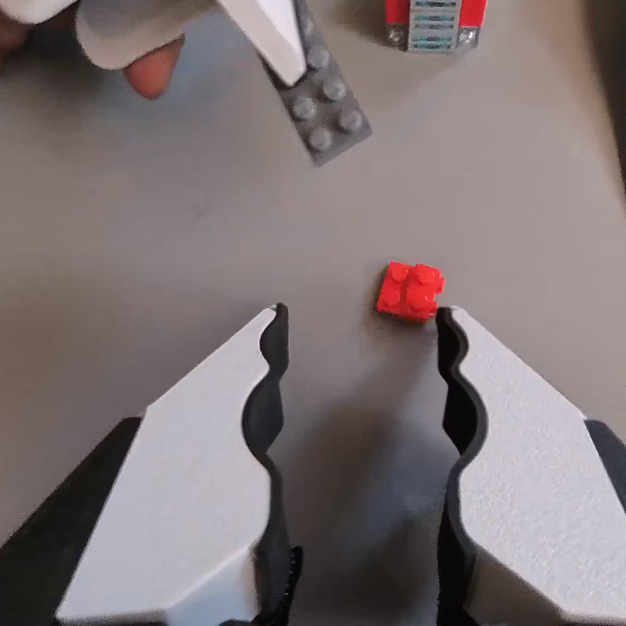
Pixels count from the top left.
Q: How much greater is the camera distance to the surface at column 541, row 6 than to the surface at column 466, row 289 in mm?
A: 29
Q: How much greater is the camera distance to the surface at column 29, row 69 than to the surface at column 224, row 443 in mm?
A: 117
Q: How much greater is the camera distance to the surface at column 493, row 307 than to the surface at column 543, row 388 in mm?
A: 56
